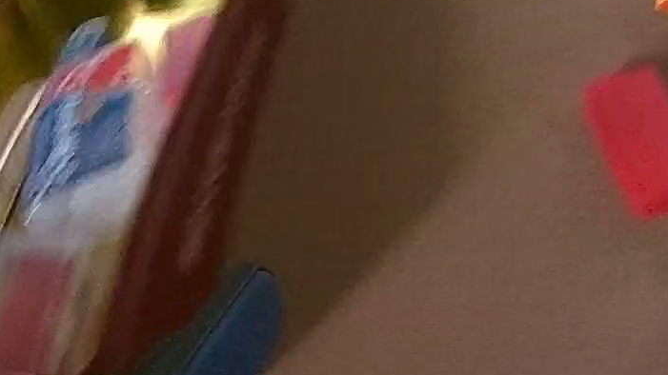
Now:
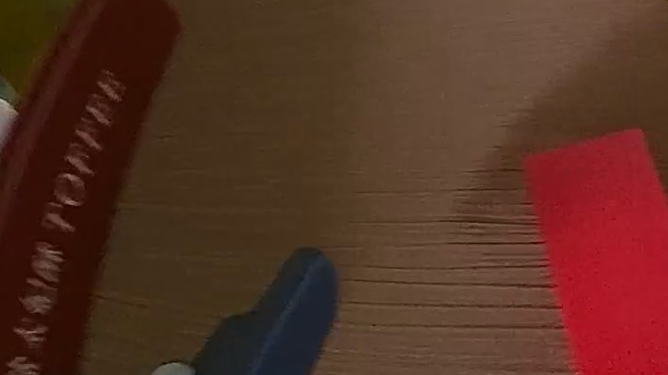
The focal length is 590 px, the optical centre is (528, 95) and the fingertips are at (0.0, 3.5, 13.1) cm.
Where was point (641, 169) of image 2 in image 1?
[655, 86]
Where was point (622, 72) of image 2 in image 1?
[630, 49]
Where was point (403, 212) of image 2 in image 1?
[488, 122]
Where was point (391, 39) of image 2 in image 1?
[462, 24]
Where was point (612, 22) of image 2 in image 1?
[620, 20]
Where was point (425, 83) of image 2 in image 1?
[492, 50]
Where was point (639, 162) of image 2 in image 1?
[654, 82]
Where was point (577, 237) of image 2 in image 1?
[615, 122]
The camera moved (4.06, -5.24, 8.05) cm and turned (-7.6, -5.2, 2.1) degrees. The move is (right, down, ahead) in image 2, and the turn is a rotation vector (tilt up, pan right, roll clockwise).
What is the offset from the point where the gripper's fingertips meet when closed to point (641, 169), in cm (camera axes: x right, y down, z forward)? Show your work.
Same point in image 1: (655, 86)
Lens distortion: small
Corrected for the turn = (655, 86) rotated by (7.6, 5.2, -2.1) degrees = (712, 0)
Disparity in y = 0 - 169 = -169 px
Pixels from centre = 0 - 95 = -95 px
Depth = (focal length × move down - pixels from centre × move ahead) / disparity = (590 × (-5.24) - (-95) × 8.05) / (-169) = (-3091.6 - (-764.75)) / (-169) = -2326.85 / (-169) = 13.8 cm
Right of the camera = (x - centre x) × depth / focal length = (641 - 528) × 13.8 / 590 = 2.6 cm
Down from the camera = (y - centre y) × depth / focal length = (169 - 95) × 13.8 / 590 = 1.7 cm
Offset = (right, down, depth) - fingertips = (2.6, 1.7, 13.8) - (0.0, 3.5, 13.1) = (2.6, -1.8, 0.7) cm
Would the fingertips close on that exact spot? maybe
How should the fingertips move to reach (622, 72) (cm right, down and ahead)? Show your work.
Same point in image 1: (630, 49)
Lens distortion: small
Corrected for the turn = (630, 49) rotated by (7.6, 5.2, -2.1) degrees = (686, -38)
Disparity in y = -38 - 72 = -110 px
Pixels from centre = -38 - 95 = -133 px
Depth = (focal length × move down - pixels from centre × move ahead) / disparity = (590 × (-5.24) - (-133) × 8.05) / (-110) = (-3091.6 - (-1070.65)) / (-110) = -2020.95 / (-110) = 18.4 cm
Right of the camera = (x - centre x) × depth / focal length = (622 - 528) × 18.4 / 590 = 2.9 cm
Down from the camera = (y - centre y) × depth / focal length = (72 - 95) × 18.4 / 590 = -0.7 cm
Offset = (right, down, depth) - fingertips = (2.9, -0.7, 18.4) - (0.0, 3.5, 13.1) = (2.9, -4.2, 5.3) cm
Would the fingertips close on that exact spot? no
